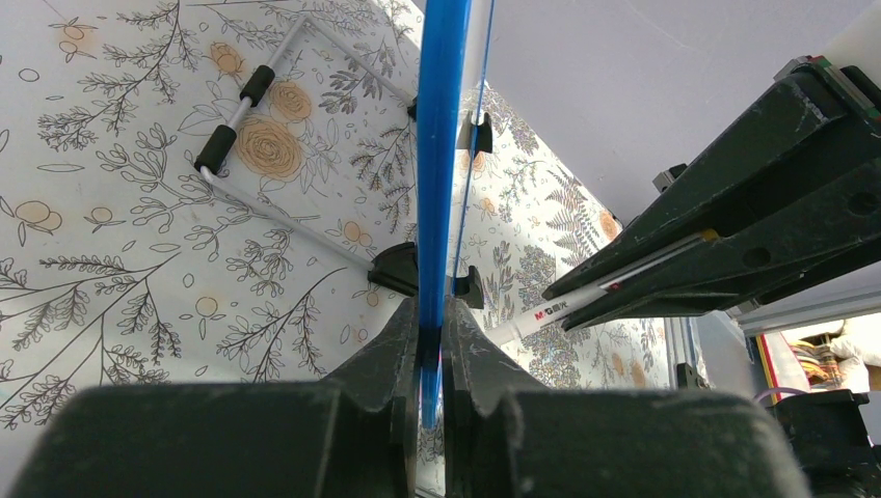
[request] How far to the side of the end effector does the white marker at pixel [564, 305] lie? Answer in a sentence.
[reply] Centering the tool tip on the white marker at pixel [564, 305] calls for a sideways translation of 5.6 cm to the right.
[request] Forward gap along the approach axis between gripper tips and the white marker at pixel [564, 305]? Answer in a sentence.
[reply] The forward offset of the white marker at pixel [564, 305] from the gripper's fingertips along the gripper's pointing direction is 2.8 cm.
